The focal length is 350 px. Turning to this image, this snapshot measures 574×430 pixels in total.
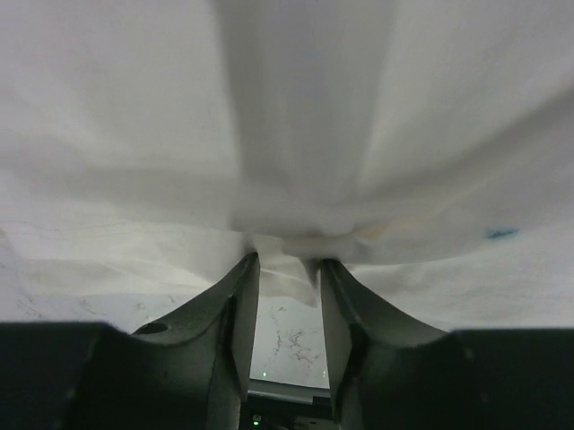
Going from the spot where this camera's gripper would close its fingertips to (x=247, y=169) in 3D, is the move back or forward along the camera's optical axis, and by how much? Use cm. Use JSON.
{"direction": "back", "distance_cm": 2.5}

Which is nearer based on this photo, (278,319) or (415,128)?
(415,128)

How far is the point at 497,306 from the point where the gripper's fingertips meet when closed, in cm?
10.8

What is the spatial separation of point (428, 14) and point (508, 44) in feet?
0.074

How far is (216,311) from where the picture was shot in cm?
8.4

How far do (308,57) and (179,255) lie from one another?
0.110m

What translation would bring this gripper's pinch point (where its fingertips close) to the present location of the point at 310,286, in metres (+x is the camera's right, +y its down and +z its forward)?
(0.011, 0.015, 0.020)

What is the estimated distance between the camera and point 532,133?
0.105m

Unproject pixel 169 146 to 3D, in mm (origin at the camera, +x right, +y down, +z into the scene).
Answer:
(-42, -24, 120)

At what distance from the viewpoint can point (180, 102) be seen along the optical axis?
106mm

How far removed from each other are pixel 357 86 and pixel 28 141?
0.116m

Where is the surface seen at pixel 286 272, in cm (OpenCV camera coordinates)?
(-0.3, 2.6, 16.2)

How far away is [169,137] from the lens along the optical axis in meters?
0.116

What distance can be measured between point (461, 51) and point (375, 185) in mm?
48

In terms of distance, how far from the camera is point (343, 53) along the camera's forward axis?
0.095 meters

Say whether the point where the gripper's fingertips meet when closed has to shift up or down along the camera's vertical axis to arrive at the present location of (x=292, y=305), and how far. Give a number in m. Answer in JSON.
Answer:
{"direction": "down", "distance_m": 0.031}

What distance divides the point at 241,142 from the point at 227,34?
34mm

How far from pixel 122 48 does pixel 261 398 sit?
0.302 metres

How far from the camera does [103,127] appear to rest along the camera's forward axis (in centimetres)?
11.6

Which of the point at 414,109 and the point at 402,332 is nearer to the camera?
the point at 402,332

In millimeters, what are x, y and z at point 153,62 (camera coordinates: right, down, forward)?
(-38, -43, 97)

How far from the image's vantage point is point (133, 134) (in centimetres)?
11.7

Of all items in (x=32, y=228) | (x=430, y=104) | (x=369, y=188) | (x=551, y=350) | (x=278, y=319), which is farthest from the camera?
(x=278, y=319)

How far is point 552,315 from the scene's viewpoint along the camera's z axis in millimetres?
170

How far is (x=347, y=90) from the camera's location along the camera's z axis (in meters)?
0.102

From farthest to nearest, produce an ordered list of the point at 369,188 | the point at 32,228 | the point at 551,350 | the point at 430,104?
the point at 32,228 → the point at 369,188 → the point at 430,104 → the point at 551,350

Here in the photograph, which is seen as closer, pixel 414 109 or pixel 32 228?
pixel 414 109
